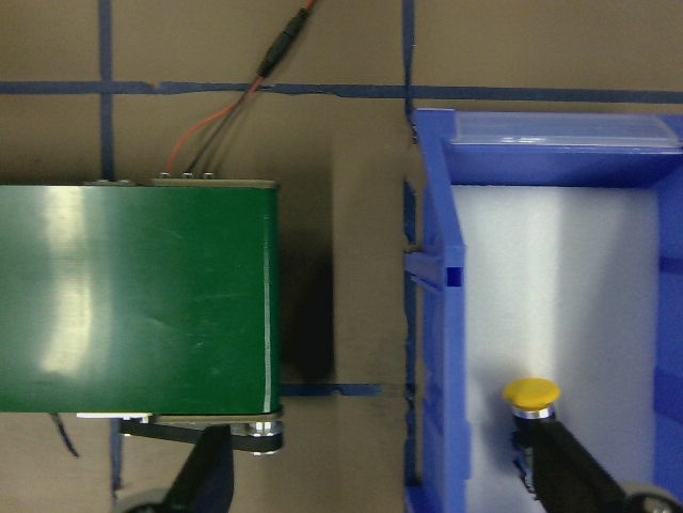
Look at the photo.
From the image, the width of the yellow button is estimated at 3.9 centimetres.
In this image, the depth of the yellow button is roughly 35.1 centimetres.
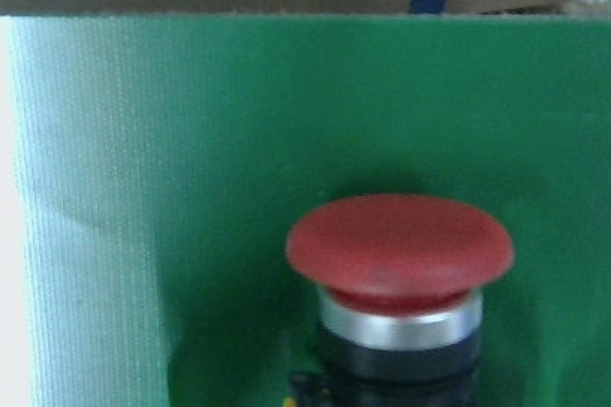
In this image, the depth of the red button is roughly 12.4 centimetres.
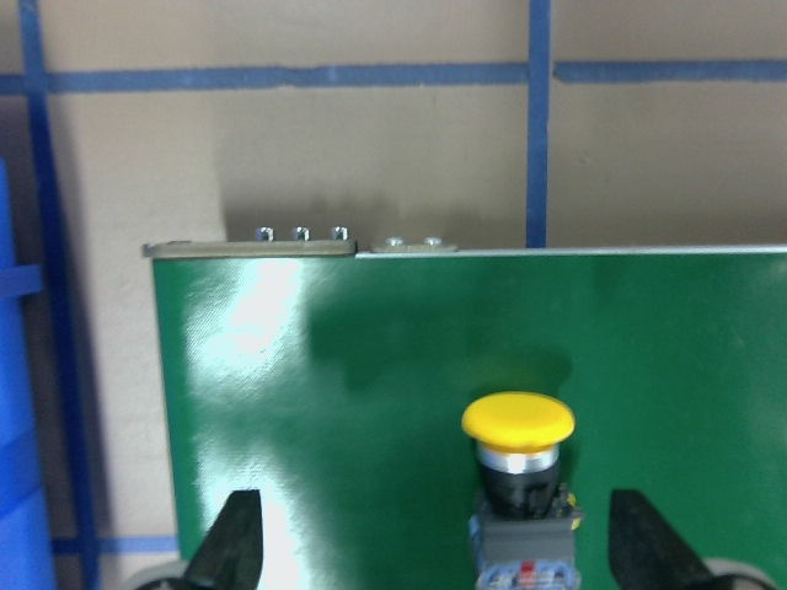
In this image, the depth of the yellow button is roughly 21.9 centimetres.
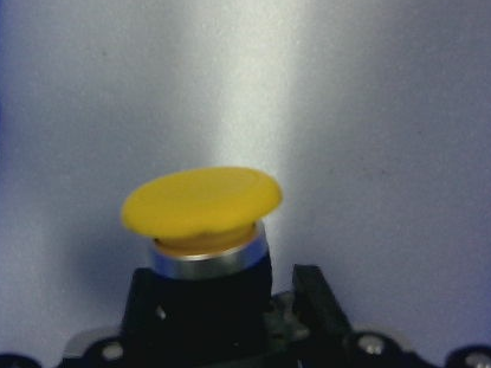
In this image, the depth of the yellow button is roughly 14.0 centimetres.
